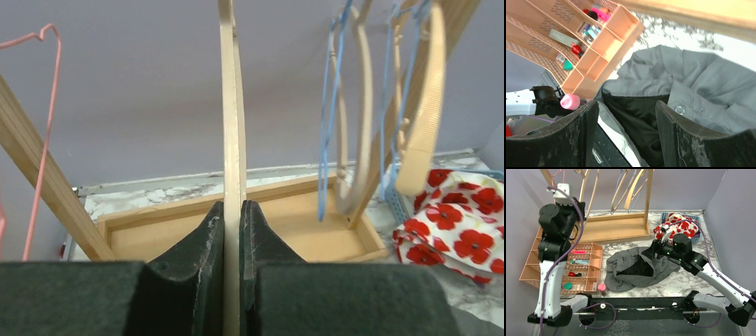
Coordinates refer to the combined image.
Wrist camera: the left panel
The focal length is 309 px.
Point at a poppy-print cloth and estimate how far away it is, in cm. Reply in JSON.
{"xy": [474, 222], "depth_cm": 57.6}
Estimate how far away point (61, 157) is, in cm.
69.8
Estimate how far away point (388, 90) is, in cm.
71.6
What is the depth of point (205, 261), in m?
0.078
